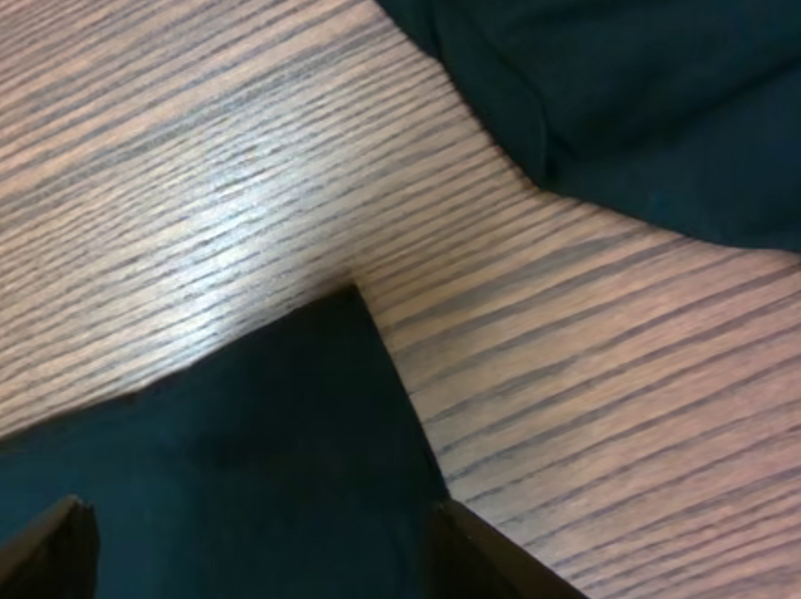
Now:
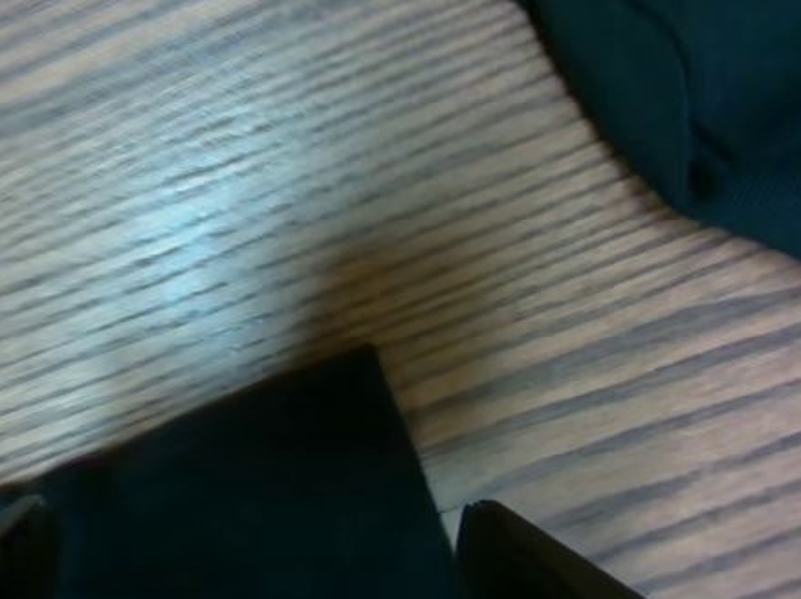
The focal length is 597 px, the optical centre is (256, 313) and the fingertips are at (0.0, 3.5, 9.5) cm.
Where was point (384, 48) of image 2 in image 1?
[351, 93]
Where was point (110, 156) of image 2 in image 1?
[179, 175]
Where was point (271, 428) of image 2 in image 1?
[294, 345]
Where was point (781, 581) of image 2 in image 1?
[634, 424]
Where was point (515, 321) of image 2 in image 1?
[449, 264]
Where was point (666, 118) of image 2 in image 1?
[529, 129]
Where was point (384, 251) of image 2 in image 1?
[359, 225]
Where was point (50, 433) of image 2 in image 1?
[150, 358]
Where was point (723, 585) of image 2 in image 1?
[597, 429]
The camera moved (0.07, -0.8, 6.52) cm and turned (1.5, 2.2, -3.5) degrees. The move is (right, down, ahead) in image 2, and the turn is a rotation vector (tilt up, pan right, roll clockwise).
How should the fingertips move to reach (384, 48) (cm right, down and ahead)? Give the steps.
Match in image 1: (351, 93)
Lens distortion: small
Corrected for the turn = (351, 93) rotated by (-1.5, -2.2, 3.5) degrees = (339, 117)
Parallax in y = 117 - 48 = 69 px
Pixels from centre = 117 - 313 = -196 px
Depth = (focal length * move down - pixels from centre * move ahead) / parallax = (597 * (-0.8) - (-196) * 6.52) / 69 = (-477.6 - (-1277.92)) / 69 = 800.32 / 69 = 11.6 cm
Right of the camera = (x - centre x) * depth / focal length = (384 - 256) * 11.6 / 597 = 2.5 cm
Down from the camera = (y - centre y) * depth / focal length = (48 - 313) * 11.6 / 597 = -5.1 cm
Offset = (right, down, depth) - fingertips = (2.5, -5.1, 11.6) - (0.0, 3.5, 9.5) = (2.5, -8.6, 2.1) cm
Between the fingers? no
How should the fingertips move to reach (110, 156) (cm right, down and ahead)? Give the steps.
Match in image 1: (179, 175)
Lens distortion: small
Corrected for the turn = (179, 175) rotated by (-1.5, -2.2, 3.5) degrees = (164, 186)
Parallax in x = 164 - 110 = 54 px
Pixels from centre = 164 - 256 = -92 px
Depth = (focal length * move right - pixels from centre * move ahead) / parallax = (597 * 0.07 - (-92) * 6.52) / 54 = (41.79 - (-599.84)) / 54 = 641.63 / 54 = 11.9 cm
Right of the camera = (x - centre x) * depth / focal length = (110 - 256) * 11.9 / 597 = -2.9 cm
Down from the camera = (y - centre y) * depth / focal length = (156 - 313) * 11.9 / 597 = -3.1 cm
Offset = (right, down, depth) - fingertips = (-2.9, -3.1, 11.9) - (0.0, 3.5, 9.5) = (-2.9, -6.6, 2.4) cm
Between the fingers? no
